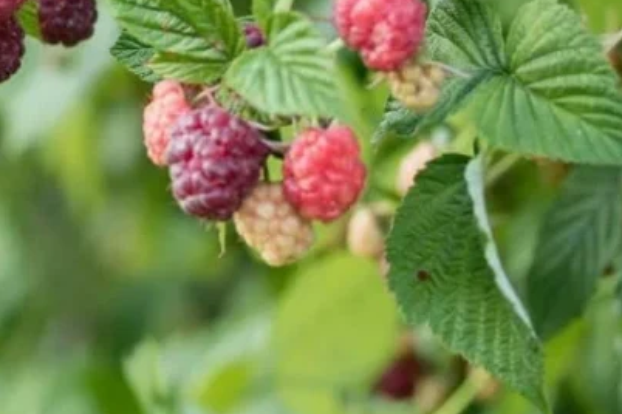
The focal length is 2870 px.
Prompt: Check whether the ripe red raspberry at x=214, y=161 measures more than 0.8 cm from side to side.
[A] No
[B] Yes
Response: [B]

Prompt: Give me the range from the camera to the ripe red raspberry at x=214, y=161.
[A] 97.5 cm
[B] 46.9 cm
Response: [B]

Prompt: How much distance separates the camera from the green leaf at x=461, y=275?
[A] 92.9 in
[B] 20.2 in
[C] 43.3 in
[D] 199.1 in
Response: [B]

